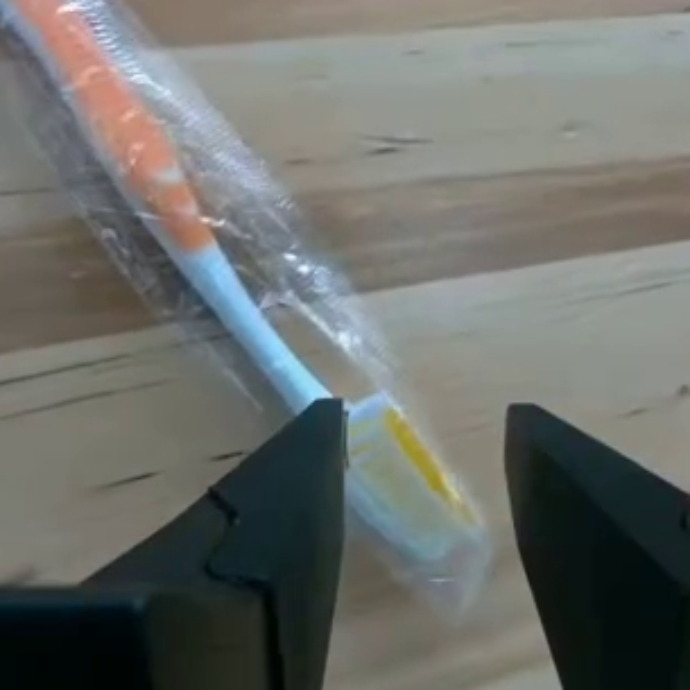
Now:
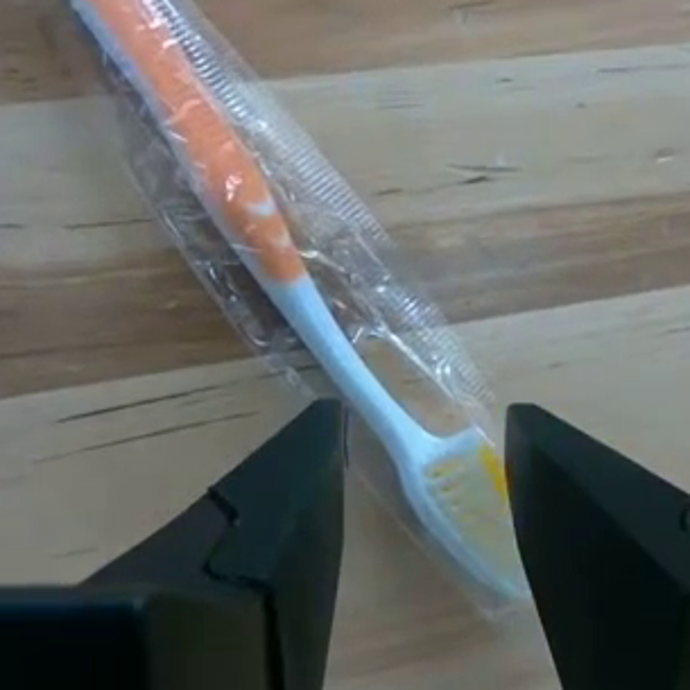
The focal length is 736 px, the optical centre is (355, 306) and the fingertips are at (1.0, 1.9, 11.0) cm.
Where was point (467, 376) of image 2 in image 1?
[374, 344]
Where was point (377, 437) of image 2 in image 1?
[284, 402]
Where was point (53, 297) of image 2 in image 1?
out of view
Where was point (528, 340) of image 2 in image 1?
[436, 309]
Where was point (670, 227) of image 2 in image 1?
[576, 199]
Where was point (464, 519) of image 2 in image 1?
[374, 481]
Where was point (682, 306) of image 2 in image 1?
[588, 276]
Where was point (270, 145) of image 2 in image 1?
[174, 113]
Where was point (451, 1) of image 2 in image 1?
out of view
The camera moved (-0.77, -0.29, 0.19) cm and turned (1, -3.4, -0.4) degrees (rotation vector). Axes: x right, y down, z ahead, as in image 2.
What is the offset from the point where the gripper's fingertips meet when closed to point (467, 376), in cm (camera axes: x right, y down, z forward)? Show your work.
Same point in image 1: (374, 344)
Lens distortion: small
Corrected for the turn = (374, 344) rotated by (-1, 3.4, 0.4) degrees = (418, 357)
Parallax in x = 418 − 467 = -49 px
Pixels from centre = 418 − 355 = 63 px
Depth = (focal length × move right − pixels from centre × move ahead) / parallax = (736 × (-0.77) − 63 × 0.19) / (-49) = (-566.72 − 11.97) / (-49) = -578.69 / (-49) = 11.8 cm
Right of the camera = (x − centre x) × depth / focal length = (467 − 355) × 11.8 / 736 = 1.8 cm
Down from the camera = (y − centre y) × depth / focal length = (376 − 306) × 11.8 / 736 = 1.1 cm
Offset = (right, down, depth) − fingertips = (1.8, 1.1, 11.8) − (1.0, 1.9, 11.0) = (0.8, -0.8, 0.8) cm
Would closing now pinch that exact spot? maybe
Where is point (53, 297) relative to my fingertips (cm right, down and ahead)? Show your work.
Same point in image 1: out of view, so can't triangulate
Depth by eye ≈ 11.0 cm
Right of the camera = (x − centre x) × depth / focal length = (53 − 355) × 11.0 / 736 = -4.5 cm
Down from the camera = (y − centre y) × depth / focal length = (297 − 306) × 11.0 / 736 = -0.1 cm
Offset = (right, down, depth) − fingertips = (-4.5, -0.1, 11.0) − (1.0, 1.9, 11.0) = (-5.5, -2.0, 0.0) cm
Would closing now pinch that exact spot? no
